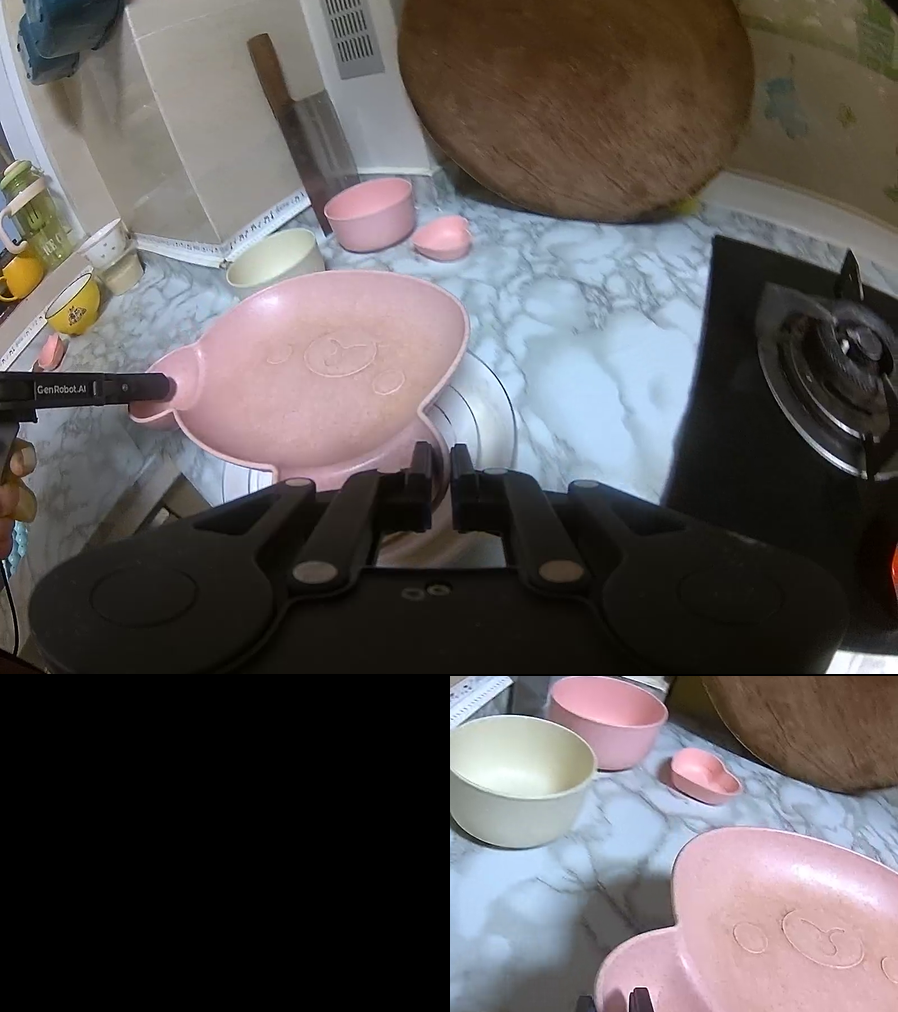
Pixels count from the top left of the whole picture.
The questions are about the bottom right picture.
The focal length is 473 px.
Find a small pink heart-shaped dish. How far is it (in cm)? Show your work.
Pixel: (704, 779)
Opposite edges: (669, 760), (737, 794)
Apparent size = √((737 - 669)² + (794 - 760)²) = 76 px
Real size ≈ 7.4 cm
Distance = focal length × real size / apparent size = 473 × 7.4 / 76 = 46.1 cm
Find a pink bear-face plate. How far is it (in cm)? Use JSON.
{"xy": [813, 950], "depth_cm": 22.2}
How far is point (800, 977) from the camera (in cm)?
20.9
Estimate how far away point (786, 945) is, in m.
0.220
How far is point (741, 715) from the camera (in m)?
0.475
